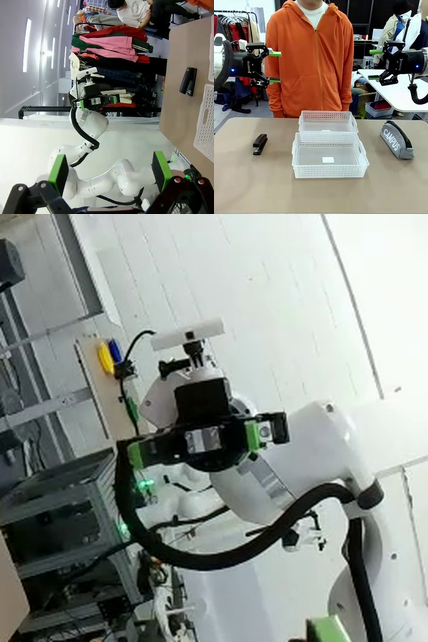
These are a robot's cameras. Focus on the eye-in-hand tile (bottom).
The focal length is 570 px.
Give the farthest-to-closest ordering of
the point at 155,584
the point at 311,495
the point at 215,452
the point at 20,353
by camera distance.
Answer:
the point at 20,353 > the point at 155,584 > the point at 311,495 > the point at 215,452

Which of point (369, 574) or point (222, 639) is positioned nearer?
point (369, 574)

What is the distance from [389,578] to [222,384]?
1.061 ft

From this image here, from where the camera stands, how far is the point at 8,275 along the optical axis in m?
3.31

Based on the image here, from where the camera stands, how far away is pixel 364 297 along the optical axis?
4.00m

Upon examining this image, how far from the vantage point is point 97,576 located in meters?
2.73

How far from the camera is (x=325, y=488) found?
655mm

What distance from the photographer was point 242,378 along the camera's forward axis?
4.12 m

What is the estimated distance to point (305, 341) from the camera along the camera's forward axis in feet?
13.35

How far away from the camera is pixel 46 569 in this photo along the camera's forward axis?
2.55 metres

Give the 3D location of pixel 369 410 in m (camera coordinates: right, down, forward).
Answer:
(1.146, -0.148, 4.133)

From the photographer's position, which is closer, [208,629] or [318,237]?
[208,629]

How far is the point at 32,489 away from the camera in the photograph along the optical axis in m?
2.74

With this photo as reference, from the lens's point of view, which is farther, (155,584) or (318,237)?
(318,237)

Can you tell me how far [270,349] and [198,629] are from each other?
2151 millimetres

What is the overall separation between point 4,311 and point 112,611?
231.7 centimetres

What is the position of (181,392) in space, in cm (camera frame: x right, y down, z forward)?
(-3.1, -3.5, 55.8)

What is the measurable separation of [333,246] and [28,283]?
221.0 cm

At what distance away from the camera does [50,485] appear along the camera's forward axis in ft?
8.90

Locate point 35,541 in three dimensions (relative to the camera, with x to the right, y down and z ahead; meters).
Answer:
(-0.889, 0.565, 2.721)

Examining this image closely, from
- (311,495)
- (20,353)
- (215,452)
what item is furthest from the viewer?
(20,353)

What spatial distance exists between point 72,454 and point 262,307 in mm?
1735

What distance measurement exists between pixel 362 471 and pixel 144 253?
142.91 inches
